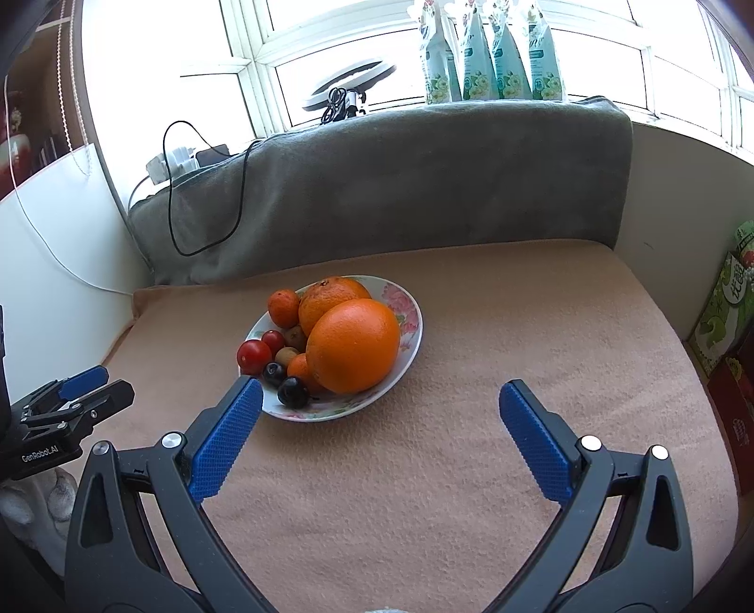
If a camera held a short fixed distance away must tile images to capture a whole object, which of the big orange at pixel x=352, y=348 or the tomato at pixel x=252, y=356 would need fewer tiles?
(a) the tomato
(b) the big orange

(a) the tomato

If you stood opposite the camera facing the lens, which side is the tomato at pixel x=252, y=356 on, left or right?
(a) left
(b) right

(b) right

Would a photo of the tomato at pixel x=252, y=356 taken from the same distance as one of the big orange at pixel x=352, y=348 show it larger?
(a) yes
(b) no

(b) no

